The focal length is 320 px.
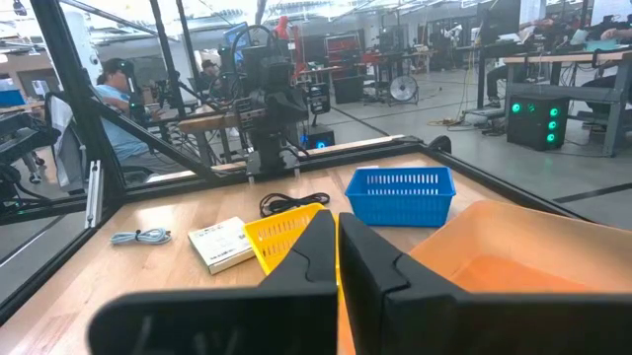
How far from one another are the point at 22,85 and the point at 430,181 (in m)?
4.16

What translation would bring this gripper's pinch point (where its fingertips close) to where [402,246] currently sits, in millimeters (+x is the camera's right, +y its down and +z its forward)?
(105, 70, 317)

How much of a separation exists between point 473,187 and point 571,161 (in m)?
2.98

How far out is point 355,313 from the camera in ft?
0.28

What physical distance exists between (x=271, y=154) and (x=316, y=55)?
13.359ft

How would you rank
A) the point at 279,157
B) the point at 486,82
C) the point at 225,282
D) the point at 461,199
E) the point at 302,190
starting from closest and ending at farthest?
1. the point at 225,282
2. the point at 461,199
3. the point at 302,190
4. the point at 279,157
5. the point at 486,82

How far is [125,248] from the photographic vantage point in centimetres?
51.9

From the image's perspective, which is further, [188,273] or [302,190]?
[302,190]

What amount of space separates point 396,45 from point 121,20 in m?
3.36

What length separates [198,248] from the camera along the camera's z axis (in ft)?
1.50

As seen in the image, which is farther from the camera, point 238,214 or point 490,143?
point 490,143

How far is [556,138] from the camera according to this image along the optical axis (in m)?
3.09

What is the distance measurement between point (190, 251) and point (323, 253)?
0.46 meters

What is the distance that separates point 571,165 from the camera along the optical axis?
2725 millimetres

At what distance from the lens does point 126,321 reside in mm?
36

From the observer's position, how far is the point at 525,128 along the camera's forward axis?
326.5 centimetres

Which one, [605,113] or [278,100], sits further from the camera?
[605,113]

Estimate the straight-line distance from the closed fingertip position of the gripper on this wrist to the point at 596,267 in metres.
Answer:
0.34

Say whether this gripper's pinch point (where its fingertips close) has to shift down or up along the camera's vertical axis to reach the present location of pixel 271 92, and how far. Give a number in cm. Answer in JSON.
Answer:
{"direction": "up", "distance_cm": 17.4}

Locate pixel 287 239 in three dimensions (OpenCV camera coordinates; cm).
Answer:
(-3.7, 8.2, 43.8)

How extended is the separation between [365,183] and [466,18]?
4.72 meters

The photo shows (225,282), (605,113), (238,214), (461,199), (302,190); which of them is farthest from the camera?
(605,113)

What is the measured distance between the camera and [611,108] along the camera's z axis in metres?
2.71

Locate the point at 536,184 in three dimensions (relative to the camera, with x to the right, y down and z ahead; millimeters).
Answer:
(1711, 45, 2463)

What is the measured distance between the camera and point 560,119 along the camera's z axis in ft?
9.96

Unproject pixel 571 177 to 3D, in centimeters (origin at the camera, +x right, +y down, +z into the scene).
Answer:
(201.8, -1.6, 250.9)

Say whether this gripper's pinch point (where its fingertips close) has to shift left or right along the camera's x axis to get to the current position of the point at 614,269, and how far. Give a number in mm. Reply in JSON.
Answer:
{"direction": "right", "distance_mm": 273}
